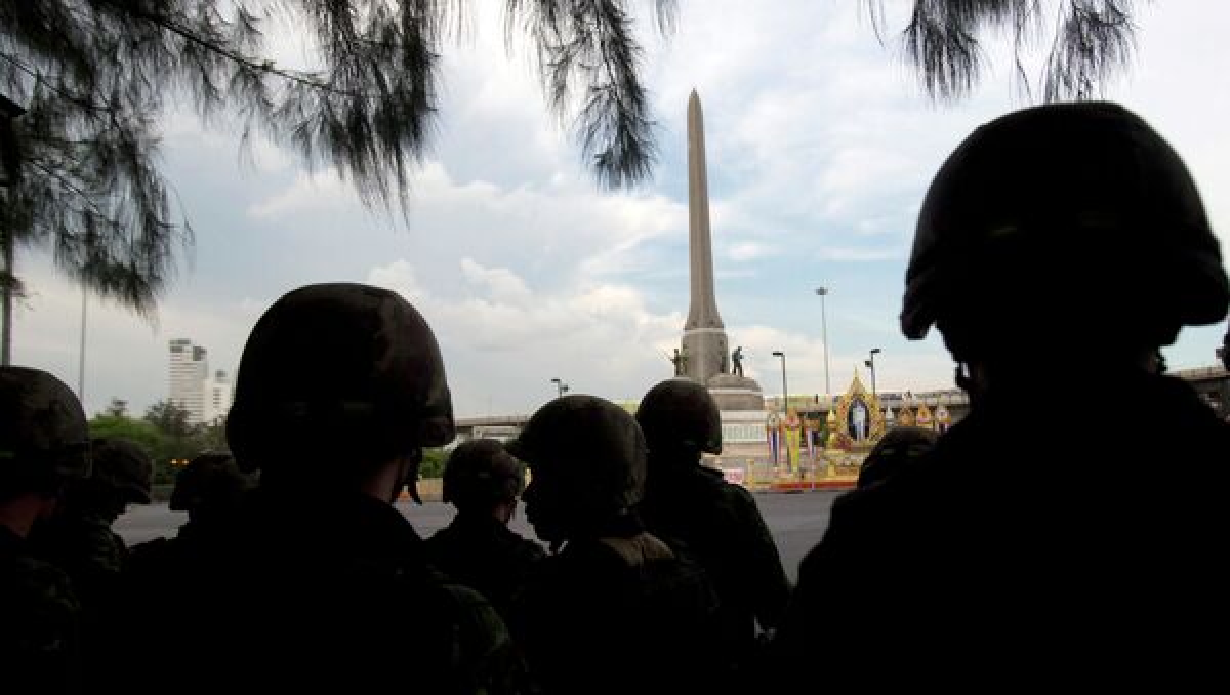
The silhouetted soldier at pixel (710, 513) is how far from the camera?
14.0 ft
